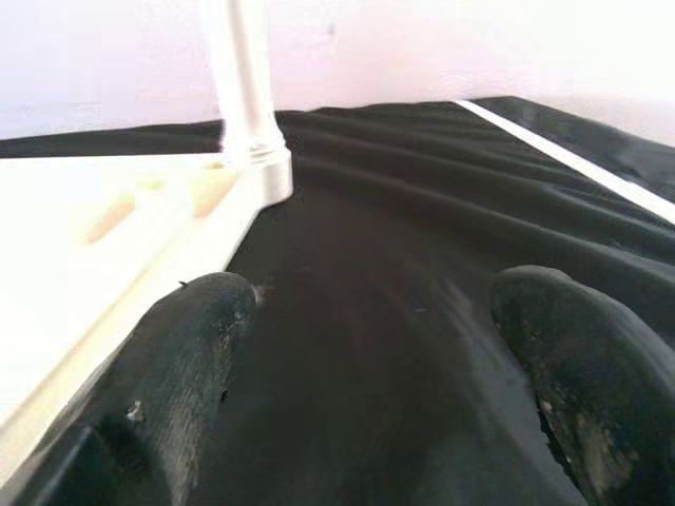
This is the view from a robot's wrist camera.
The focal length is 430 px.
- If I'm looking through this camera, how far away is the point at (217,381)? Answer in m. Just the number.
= 0.078
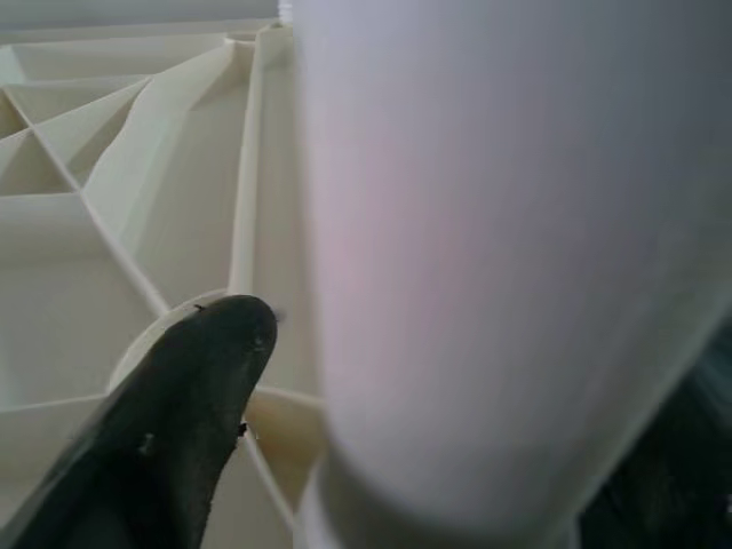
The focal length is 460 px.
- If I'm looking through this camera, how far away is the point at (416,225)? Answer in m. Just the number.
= 0.065
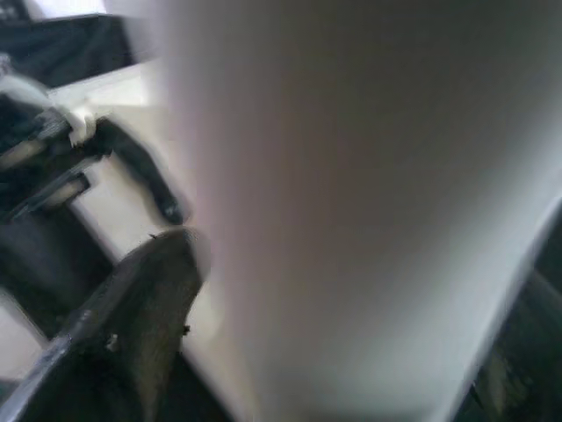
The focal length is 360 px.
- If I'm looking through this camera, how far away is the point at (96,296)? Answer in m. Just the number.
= 0.062
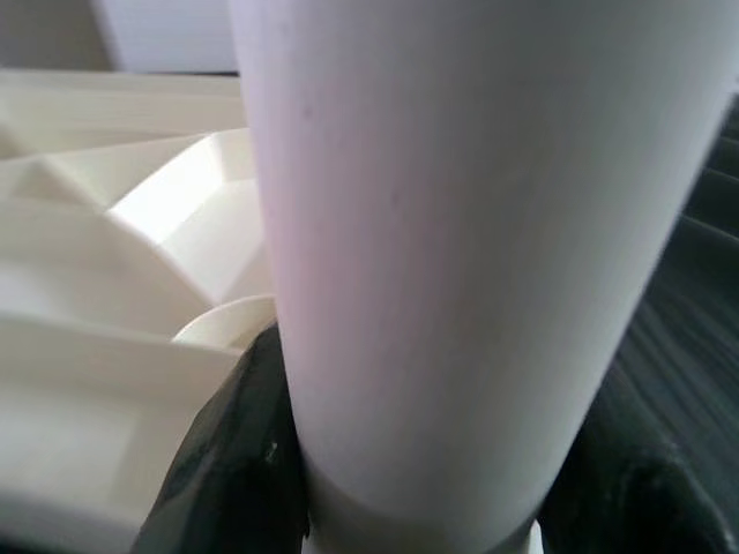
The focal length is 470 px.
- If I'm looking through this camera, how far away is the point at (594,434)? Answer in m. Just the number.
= 0.058
